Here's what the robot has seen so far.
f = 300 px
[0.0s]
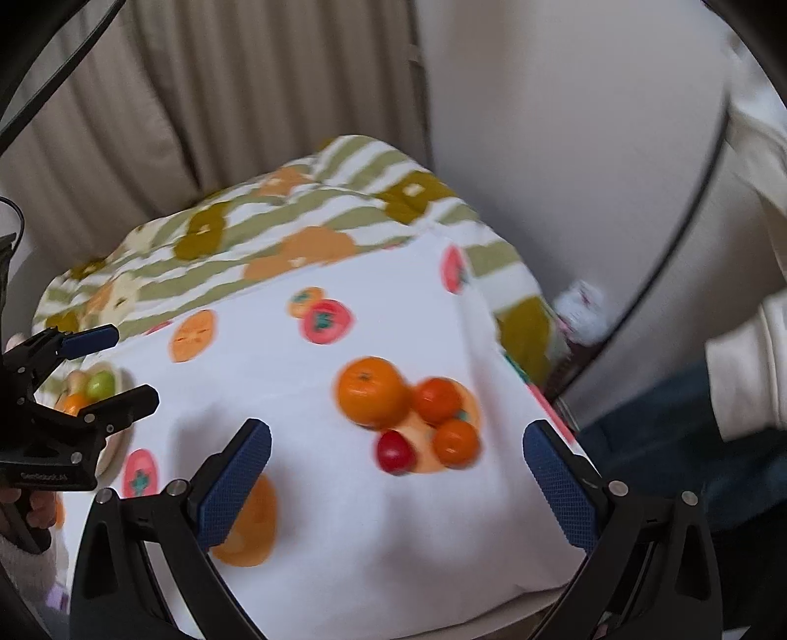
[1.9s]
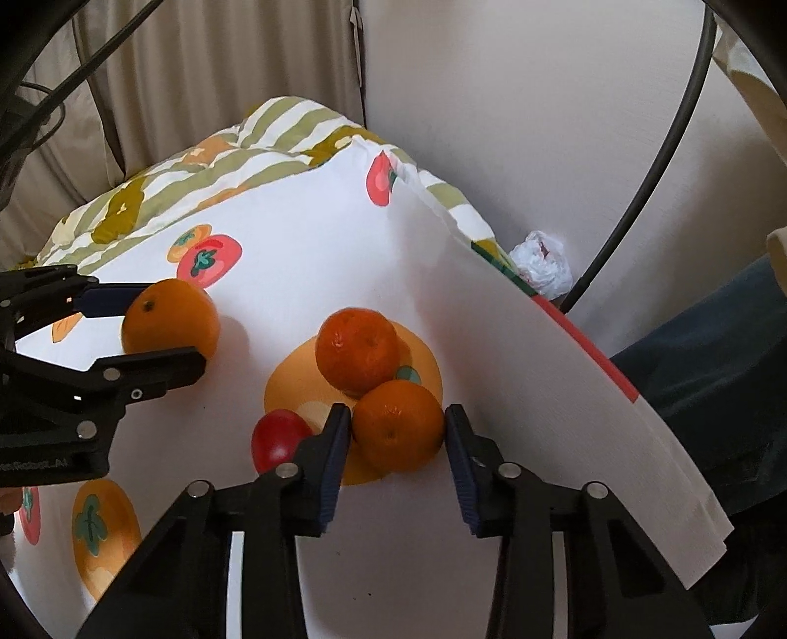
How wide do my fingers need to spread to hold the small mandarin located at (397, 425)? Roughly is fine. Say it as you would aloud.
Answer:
thirty-five millimetres
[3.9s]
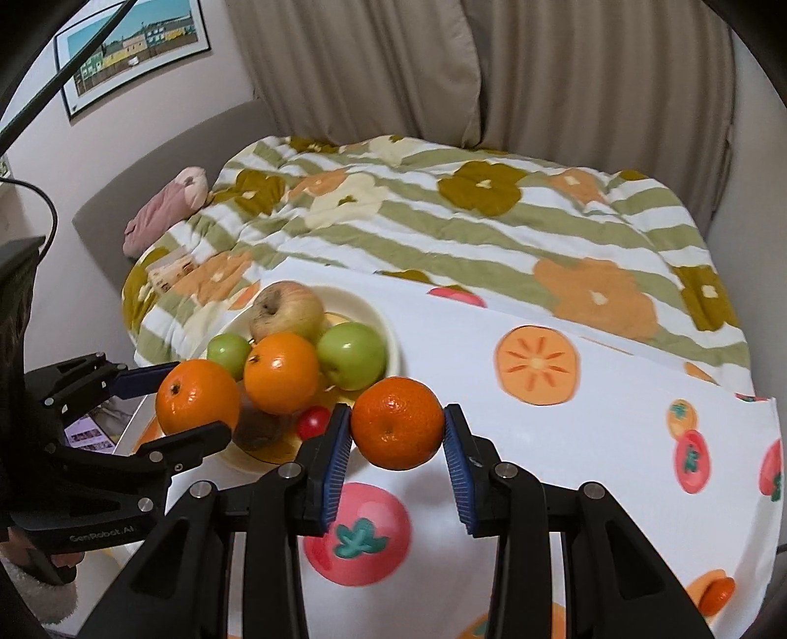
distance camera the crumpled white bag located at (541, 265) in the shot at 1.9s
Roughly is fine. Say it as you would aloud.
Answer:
five hundred fifty-six millimetres
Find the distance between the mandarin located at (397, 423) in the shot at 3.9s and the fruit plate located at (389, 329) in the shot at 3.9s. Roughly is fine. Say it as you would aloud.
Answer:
one hundred forty-nine millimetres
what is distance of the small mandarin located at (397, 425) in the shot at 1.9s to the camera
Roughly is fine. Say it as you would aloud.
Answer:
one hundred three millimetres
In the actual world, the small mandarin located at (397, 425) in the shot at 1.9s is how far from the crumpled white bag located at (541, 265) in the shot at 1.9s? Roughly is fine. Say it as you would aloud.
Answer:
five hundred seventy-two millimetres
